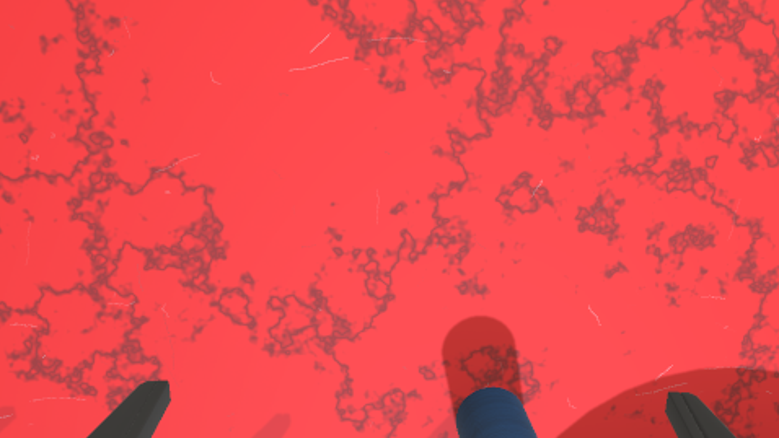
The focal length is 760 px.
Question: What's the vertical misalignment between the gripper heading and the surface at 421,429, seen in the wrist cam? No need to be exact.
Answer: Down by 10 cm.

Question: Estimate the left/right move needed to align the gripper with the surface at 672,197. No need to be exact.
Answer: Right by 9 cm.

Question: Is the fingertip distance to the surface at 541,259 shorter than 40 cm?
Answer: Yes.

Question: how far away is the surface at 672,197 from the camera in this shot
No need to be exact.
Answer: 27 cm.

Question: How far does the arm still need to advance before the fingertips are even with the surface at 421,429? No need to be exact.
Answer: 13 cm.

